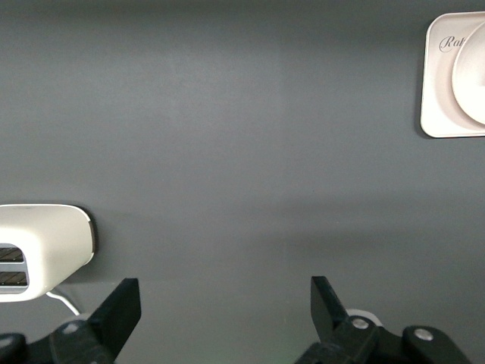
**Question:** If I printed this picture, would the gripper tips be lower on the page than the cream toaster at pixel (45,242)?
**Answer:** Yes.

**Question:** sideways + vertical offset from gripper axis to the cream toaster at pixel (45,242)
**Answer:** The gripper should go 31.6 centimeters left and 5.8 centimeters down.

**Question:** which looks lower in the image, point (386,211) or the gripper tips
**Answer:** The gripper tips are lower in the image.

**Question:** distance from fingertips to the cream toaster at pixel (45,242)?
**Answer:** That's about 44.5 centimeters.

